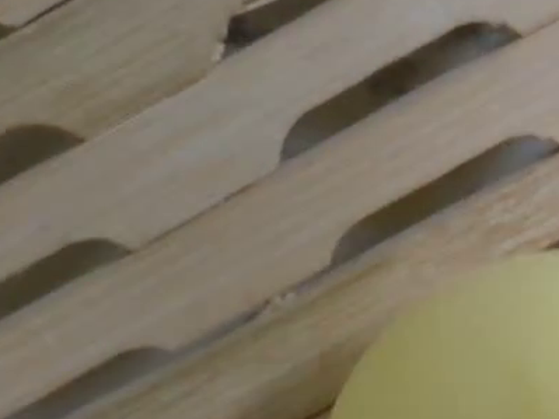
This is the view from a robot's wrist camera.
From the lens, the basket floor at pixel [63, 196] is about 0.143m away.
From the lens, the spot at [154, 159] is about 0.144m away.
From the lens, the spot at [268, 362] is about 0.151m away.
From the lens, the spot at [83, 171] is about 0.142m away.
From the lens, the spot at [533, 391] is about 0.123m away.
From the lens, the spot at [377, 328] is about 0.152m away.
